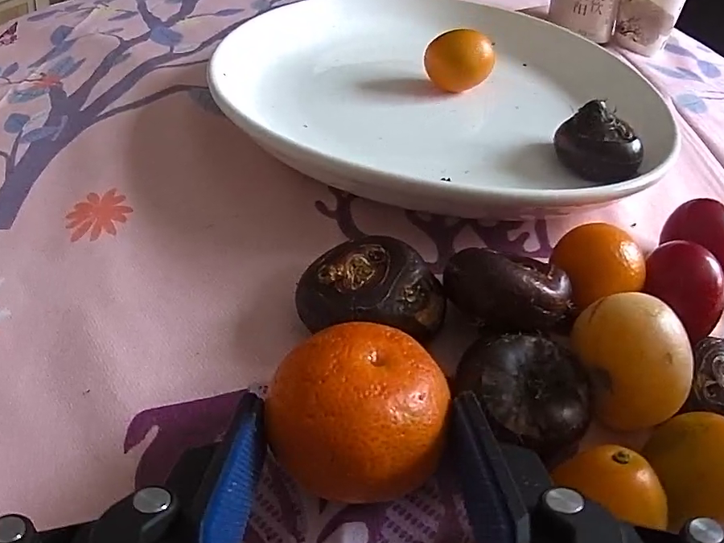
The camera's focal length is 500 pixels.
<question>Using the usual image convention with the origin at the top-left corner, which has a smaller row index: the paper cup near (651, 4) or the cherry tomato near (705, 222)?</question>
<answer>the paper cup</answer>
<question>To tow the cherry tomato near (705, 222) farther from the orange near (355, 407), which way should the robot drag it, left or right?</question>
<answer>right</answer>
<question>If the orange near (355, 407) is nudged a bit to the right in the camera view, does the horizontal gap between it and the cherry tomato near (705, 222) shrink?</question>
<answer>yes</answer>
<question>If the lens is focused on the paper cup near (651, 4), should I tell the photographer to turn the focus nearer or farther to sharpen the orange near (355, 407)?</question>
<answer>nearer</answer>
